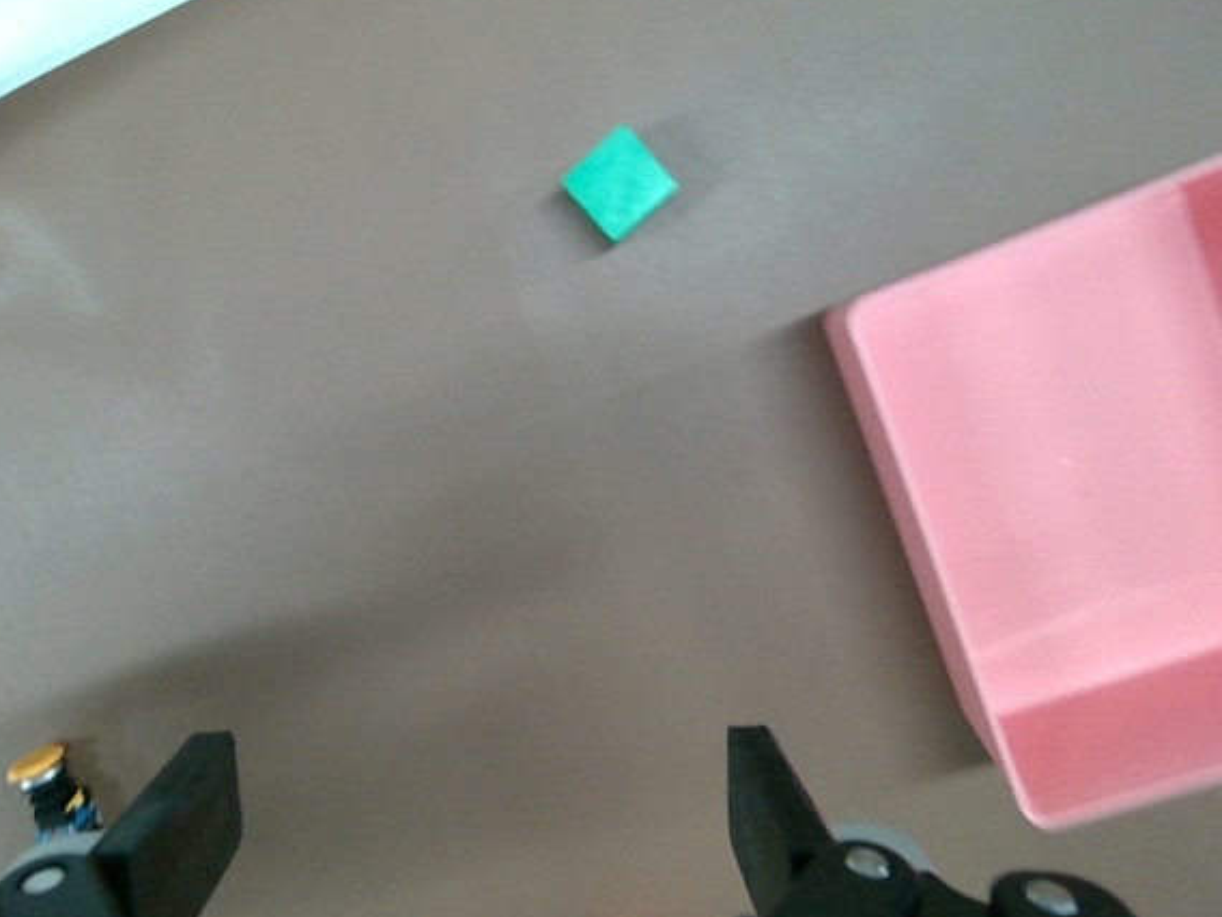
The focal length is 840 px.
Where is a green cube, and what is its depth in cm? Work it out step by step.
Pixel: (622, 184)
Edge pixels: (592, 153), (649, 217)
Span in the image = √((649 - 592)² + (217 - 153)²) = 86 px
Physical span ≈ 5.0 cm
Depth = focal length × physical span / span in the image = 840 × 5.0 / 86 = 48.8 cm
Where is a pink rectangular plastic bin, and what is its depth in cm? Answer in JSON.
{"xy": [1033, 379], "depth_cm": 52.3}
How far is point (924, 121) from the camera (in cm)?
50.3
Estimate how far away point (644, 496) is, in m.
0.56
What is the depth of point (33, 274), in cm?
57.2
